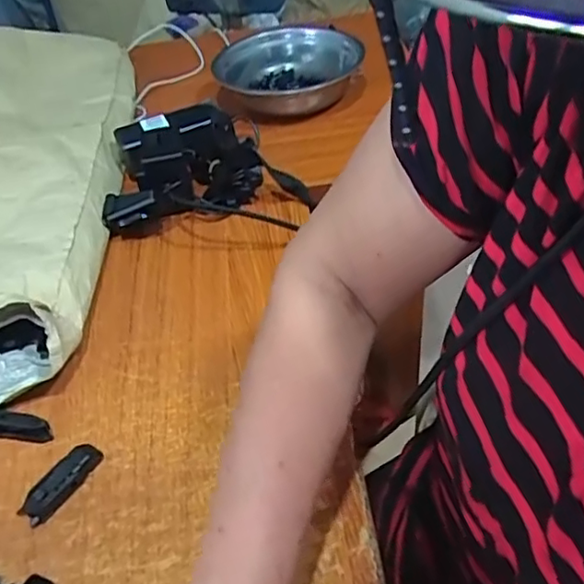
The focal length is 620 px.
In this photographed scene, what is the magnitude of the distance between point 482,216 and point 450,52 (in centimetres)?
7.6

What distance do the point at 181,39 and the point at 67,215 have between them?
2.218 feet

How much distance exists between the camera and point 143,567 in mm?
417

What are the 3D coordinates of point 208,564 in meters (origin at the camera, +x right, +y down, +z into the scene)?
(-0.044, 0.144, 0.328)

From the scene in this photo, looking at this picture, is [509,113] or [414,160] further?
[414,160]

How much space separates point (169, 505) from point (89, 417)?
110 millimetres

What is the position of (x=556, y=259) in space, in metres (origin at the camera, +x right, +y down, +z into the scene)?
(0.108, -0.013, 0.253)

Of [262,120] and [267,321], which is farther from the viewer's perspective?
[262,120]

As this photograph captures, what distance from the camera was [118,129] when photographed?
76.3 centimetres

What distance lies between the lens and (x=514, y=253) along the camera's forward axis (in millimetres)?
270

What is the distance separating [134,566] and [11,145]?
51.9 cm

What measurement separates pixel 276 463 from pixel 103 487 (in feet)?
0.624

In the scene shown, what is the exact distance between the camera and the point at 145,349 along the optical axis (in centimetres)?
55.3

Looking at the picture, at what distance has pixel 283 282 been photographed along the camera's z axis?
14.56 inches

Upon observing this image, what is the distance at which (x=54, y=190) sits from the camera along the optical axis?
2.202ft

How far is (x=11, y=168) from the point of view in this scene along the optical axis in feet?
2.269

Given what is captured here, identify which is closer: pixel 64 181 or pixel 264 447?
pixel 264 447

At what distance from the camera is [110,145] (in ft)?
2.491

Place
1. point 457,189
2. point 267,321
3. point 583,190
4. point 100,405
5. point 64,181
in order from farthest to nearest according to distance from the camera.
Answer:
point 64,181 > point 100,405 > point 267,321 > point 457,189 > point 583,190

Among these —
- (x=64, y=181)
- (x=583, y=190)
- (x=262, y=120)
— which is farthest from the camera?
(x=262, y=120)

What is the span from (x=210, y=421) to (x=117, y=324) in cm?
14.8

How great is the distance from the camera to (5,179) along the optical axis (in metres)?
0.675

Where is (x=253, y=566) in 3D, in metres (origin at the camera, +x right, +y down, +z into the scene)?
(-0.019, 0.139, 0.313)
